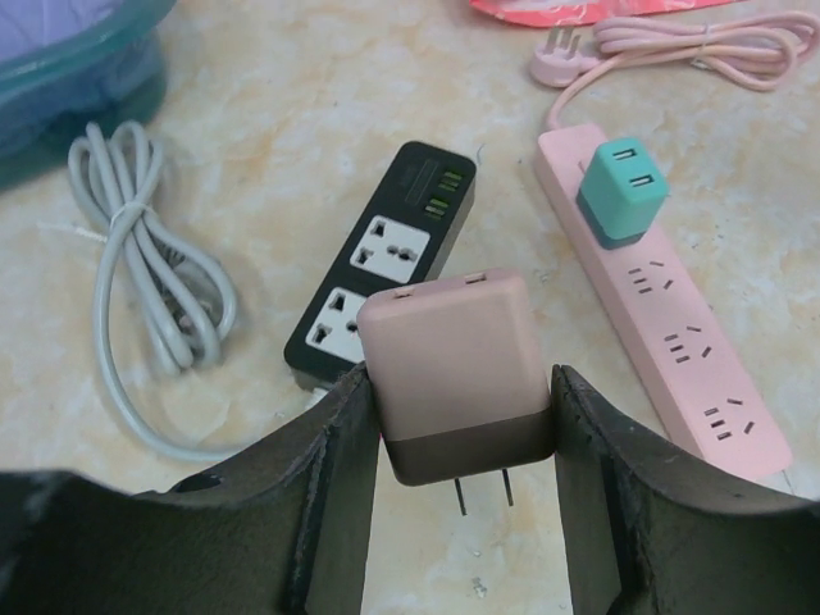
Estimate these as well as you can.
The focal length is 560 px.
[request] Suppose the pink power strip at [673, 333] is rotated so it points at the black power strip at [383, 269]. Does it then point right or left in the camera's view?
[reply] Left
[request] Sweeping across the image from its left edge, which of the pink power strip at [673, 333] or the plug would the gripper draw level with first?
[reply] The plug
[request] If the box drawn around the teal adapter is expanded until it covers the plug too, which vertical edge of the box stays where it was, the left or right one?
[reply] Right
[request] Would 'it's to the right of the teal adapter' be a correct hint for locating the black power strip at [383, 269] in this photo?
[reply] No
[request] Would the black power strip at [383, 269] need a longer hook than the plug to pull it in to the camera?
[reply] Yes
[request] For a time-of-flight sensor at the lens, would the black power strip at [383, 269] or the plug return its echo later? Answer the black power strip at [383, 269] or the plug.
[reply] The black power strip
